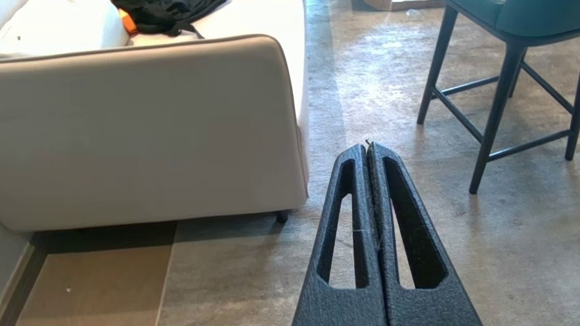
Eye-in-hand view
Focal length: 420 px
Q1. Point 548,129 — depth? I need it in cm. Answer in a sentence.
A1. Along the camera's viewing axis, point 548,129 is 141.0cm out.

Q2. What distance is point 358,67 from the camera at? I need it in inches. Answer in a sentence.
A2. The camera is separated from point 358,67 by 71.1in.

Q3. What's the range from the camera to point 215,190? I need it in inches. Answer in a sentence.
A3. From the lens, point 215,190 is about 43.4in away.

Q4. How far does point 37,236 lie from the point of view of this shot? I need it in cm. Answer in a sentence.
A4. From the lens, point 37,236 is about 134.3cm away.

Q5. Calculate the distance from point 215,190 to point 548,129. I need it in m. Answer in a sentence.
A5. The estimated distance from point 548,129 to point 215,190 is 1.182m.

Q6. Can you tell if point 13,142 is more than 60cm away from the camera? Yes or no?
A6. Yes

